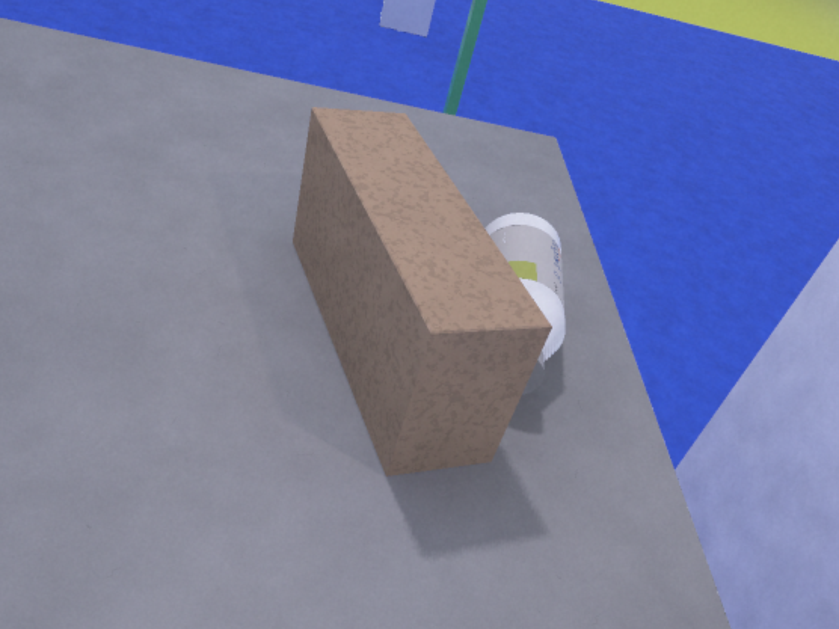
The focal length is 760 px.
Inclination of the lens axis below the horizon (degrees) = 37
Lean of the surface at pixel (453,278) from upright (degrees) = 90
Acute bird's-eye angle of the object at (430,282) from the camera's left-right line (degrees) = 70
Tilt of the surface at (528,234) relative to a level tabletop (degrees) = 4
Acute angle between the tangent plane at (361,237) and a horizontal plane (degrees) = 90
